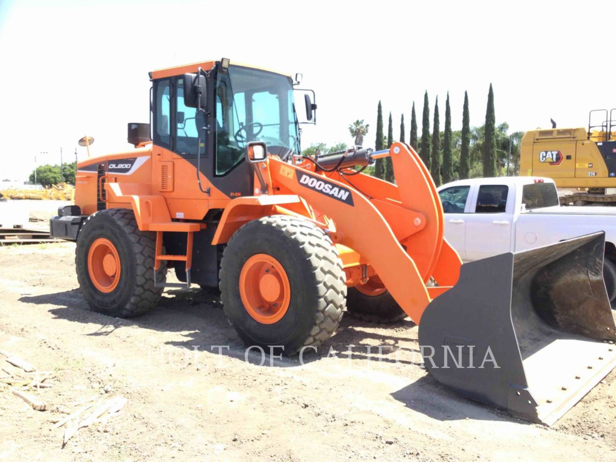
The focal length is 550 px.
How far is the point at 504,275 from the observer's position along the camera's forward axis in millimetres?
3961

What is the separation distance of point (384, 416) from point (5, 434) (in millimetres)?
2577

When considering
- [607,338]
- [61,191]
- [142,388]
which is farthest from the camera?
[61,191]

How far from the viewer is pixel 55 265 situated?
11.6 m

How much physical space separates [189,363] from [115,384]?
734 mm

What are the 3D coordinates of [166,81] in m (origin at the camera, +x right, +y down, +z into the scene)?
(-1.74, -1.83, 6.80)

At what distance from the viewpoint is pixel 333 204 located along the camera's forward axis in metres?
5.60

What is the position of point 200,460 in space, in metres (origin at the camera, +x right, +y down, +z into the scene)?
(-0.65, 1.39, 3.34)

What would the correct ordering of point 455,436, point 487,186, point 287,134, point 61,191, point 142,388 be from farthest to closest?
1. point 61,191
2. point 487,186
3. point 287,134
4. point 142,388
5. point 455,436

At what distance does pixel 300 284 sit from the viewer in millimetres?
5032

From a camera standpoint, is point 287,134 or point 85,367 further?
point 287,134

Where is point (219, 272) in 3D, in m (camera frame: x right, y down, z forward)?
(-0.99, 0.47, 6.16)

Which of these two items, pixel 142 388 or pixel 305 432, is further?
pixel 142 388

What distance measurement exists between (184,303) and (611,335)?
5.34 metres

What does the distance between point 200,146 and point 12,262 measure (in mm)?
7758

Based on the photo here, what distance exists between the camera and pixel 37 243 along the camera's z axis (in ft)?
49.3

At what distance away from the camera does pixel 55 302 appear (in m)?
7.94

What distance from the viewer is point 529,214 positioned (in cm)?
829

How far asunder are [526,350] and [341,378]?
5.61 feet

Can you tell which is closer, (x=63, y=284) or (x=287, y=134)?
(x=287, y=134)

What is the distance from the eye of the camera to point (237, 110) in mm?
6337

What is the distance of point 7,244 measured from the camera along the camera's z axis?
47.7ft

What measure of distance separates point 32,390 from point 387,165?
42873 mm
